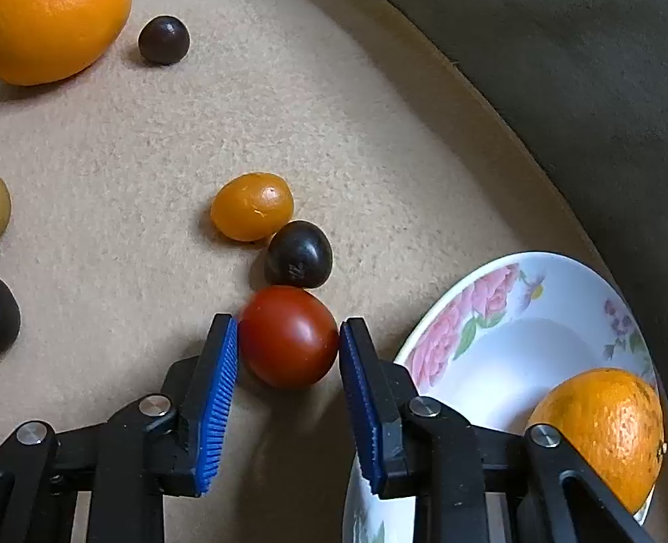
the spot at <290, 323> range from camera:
0.118 meters
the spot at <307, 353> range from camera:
0.117 meters
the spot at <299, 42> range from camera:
0.182 meters
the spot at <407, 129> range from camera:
0.185 meters
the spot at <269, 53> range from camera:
0.176 meters
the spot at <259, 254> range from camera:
0.147 meters
